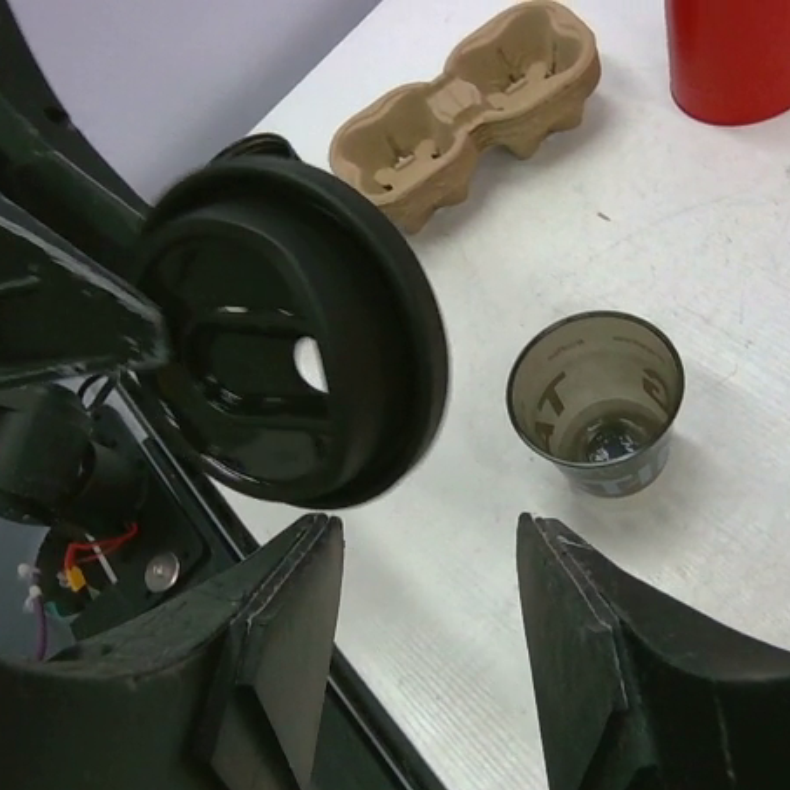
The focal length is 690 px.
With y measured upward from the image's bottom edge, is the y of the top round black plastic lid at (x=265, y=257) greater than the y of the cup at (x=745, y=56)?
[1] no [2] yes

[1]

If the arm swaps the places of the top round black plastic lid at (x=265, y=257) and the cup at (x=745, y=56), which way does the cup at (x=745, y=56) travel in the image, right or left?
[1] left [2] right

[1]

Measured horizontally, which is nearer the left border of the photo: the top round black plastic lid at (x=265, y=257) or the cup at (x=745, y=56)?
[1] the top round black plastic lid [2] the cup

[1]

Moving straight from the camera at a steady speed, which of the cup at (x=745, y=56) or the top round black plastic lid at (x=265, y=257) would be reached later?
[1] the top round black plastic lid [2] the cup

[2]

